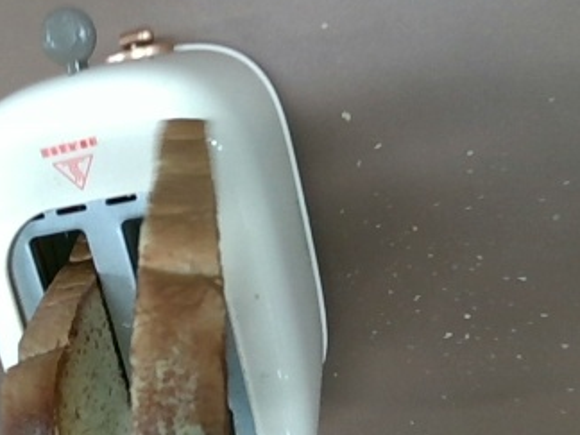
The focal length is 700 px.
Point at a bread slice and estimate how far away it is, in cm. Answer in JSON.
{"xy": [179, 410], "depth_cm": 12.4}
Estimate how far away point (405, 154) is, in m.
0.42
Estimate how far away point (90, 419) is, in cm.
25.8
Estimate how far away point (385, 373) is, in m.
0.45
